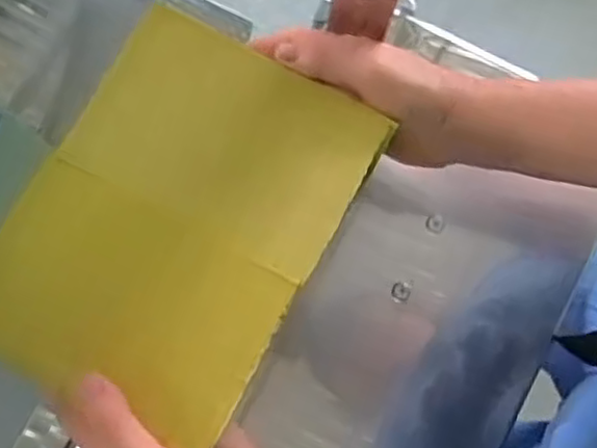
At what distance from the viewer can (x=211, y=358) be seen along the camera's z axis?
1.212ft

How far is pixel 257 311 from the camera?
1.231 feet

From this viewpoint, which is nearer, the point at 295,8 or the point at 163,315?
the point at 163,315

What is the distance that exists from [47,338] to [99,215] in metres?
0.071

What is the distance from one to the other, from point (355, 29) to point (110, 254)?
20.6 cm

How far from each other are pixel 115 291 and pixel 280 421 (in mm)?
403

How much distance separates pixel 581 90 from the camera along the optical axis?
38.0 centimetres

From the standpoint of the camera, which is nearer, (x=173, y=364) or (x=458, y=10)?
(x=173, y=364)

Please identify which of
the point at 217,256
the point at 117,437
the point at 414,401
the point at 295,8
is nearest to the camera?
the point at 117,437

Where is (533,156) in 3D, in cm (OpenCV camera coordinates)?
(13.7, -4.0, 40.1)

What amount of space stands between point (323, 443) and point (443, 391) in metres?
0.169

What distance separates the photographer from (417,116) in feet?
1.306

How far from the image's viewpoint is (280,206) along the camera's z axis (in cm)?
38.7

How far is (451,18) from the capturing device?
5.297 ft

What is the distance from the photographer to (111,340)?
0.364 meters

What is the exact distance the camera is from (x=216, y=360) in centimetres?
36.9

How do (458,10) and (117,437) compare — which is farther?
(458,10)

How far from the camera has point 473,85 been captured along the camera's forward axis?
0.396 m

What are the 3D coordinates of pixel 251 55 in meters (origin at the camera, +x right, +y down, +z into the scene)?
(-0.027, -0.098, 0.392)

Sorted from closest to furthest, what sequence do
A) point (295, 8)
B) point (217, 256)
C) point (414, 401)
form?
point (217, 256), point (414, 401), point (295, 8)

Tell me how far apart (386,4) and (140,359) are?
25.3 cm

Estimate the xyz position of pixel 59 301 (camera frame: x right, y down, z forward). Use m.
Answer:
(-0.129, 0.042, 0.364)

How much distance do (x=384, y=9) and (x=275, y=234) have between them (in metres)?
0.157
